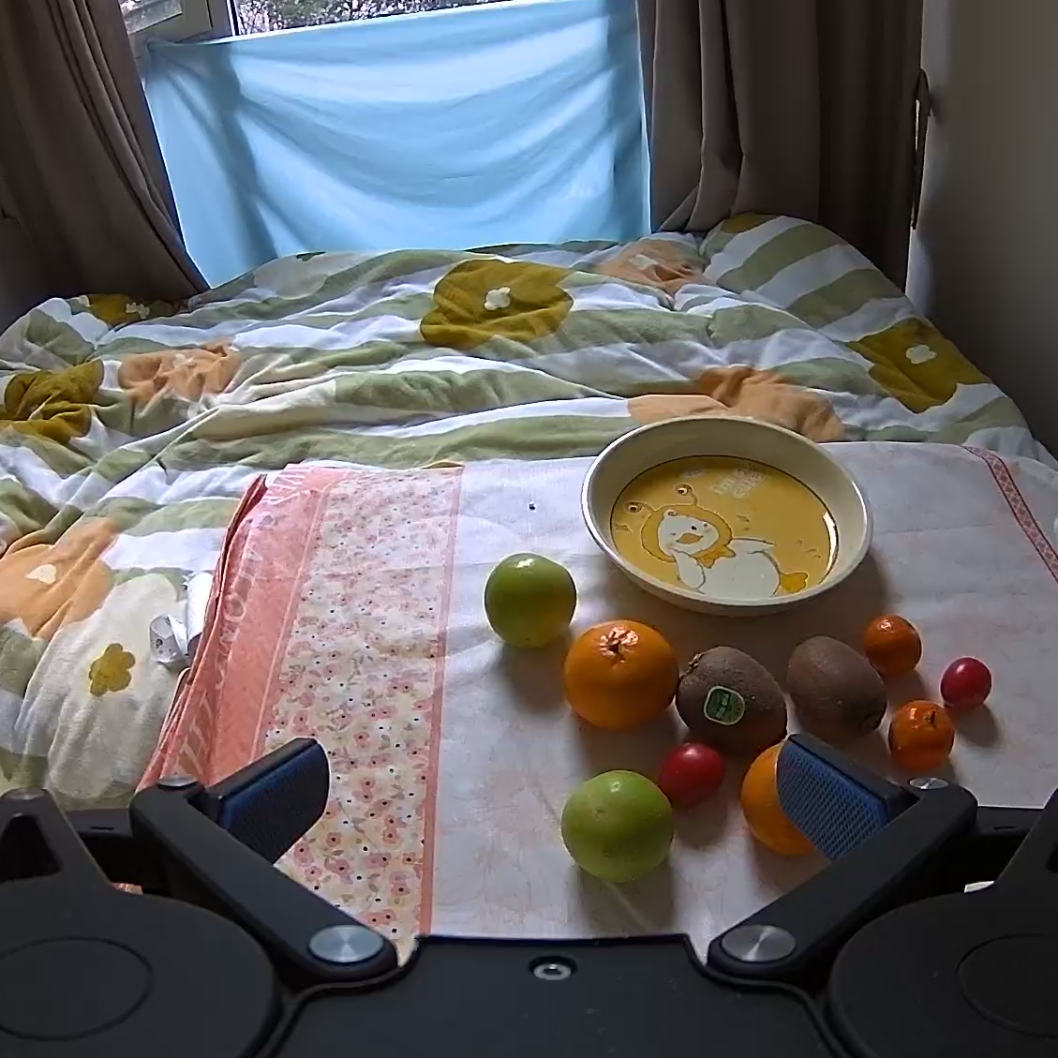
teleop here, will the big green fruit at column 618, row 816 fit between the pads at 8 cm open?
Yes

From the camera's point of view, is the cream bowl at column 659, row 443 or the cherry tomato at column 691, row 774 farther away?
The cream bowl

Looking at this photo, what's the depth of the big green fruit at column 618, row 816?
30.1 cm

